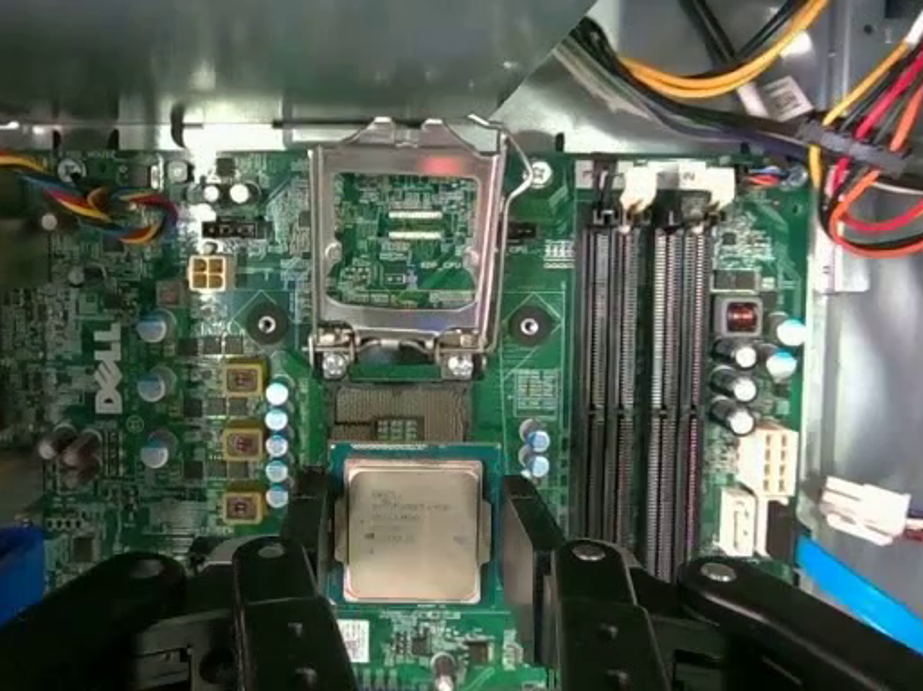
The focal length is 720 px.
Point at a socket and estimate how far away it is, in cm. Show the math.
Position in the image: (389, 407)
Endpoints: (330, 412), (470, 412)
Apparent size = 470 - 330 = 140 px
True size ≈ 4.0 cm
Depth = focal length * true size / apparent size = 720 * 4.0 / 140 = 20.6 cm
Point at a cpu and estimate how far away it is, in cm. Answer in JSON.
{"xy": [411, 535], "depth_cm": 15.3}
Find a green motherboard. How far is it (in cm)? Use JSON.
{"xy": [139, 369], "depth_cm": 20.6}
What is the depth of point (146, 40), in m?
0.117
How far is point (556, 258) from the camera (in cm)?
20.3
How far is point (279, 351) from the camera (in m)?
0.205
